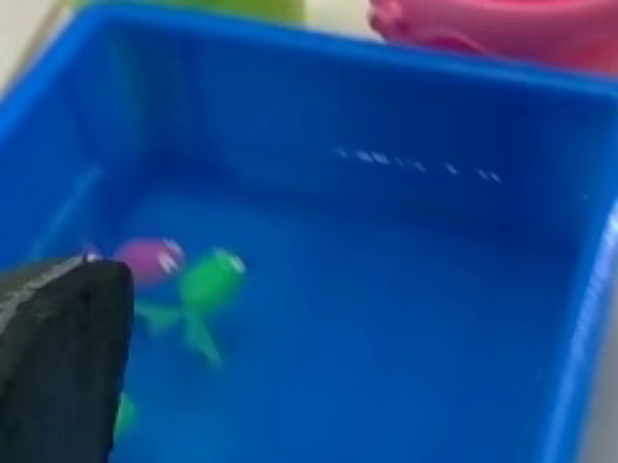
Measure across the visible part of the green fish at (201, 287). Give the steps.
Real size ~ 2.9 cm
Opposite edges: (182, 325), (221, 249)
Size in pixels = sqrt((221 - 182)**2 + (325 - 249)**2) = 85 px
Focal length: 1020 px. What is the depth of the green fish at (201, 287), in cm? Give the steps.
Depth = focal length * real size / size in pixels = 1020 * 2.9 / 85 = 34.8 cm
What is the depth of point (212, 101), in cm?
34.8
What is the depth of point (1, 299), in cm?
7.8
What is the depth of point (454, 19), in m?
0.324
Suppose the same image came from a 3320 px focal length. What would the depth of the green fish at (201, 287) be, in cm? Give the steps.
Depth = focal length * real size / size in pixels = 3320 * 2.9 / 85 = 113.3 cm
